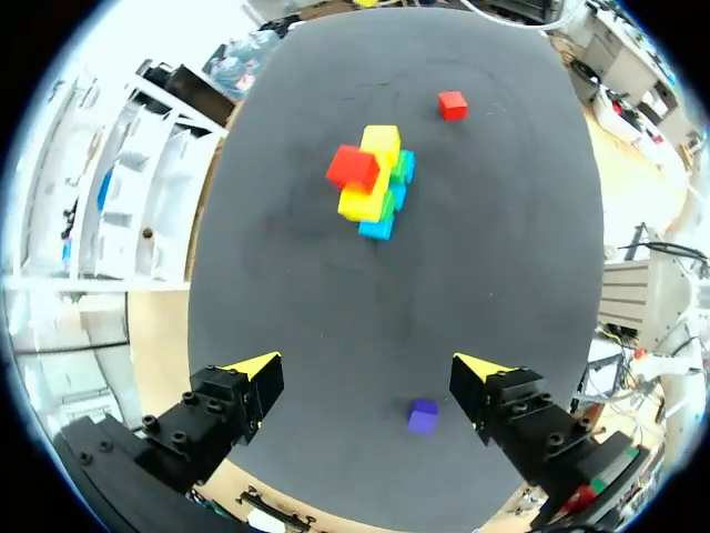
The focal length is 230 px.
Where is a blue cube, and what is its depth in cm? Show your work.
Location: (375, 230)
Endpoints: (358, 228), (392, 228)
Apparent span = 392 − 358 = 34 px
Actual span ≈ 3.7 cm
Distance = focal length × actual span ÷ apparent span = 230 × 3.7 ÷ 34 = 25.0 cm
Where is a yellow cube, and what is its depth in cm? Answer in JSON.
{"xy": [381, 139], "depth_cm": 19.1}
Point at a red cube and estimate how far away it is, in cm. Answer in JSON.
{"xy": [452, 102], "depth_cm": 23.2}
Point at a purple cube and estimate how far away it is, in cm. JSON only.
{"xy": [423, 416], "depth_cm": 22.5}
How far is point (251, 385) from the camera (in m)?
0.075
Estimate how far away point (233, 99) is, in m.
1.278
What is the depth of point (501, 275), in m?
0.239
